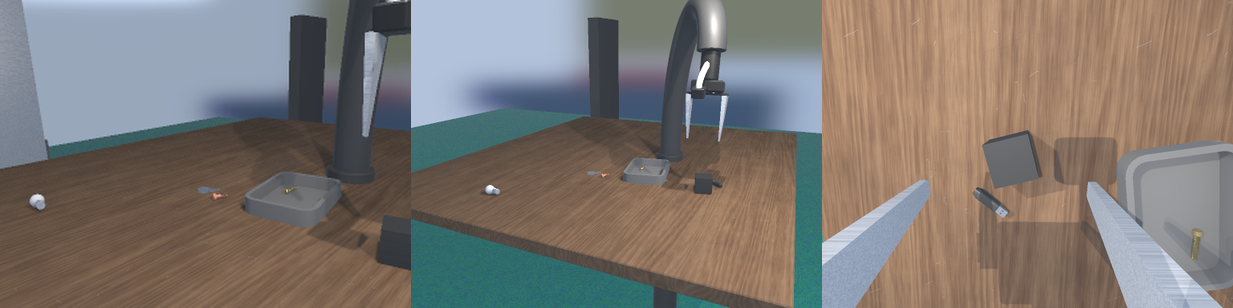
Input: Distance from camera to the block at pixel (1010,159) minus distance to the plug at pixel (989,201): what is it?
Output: -3.9 centimetres.
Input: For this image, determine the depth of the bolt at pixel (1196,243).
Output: 25.5 centimetres.
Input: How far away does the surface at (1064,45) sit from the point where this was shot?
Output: 22.8 centimetres.
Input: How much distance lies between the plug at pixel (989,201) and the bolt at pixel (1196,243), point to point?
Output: 22.9 centimetres.
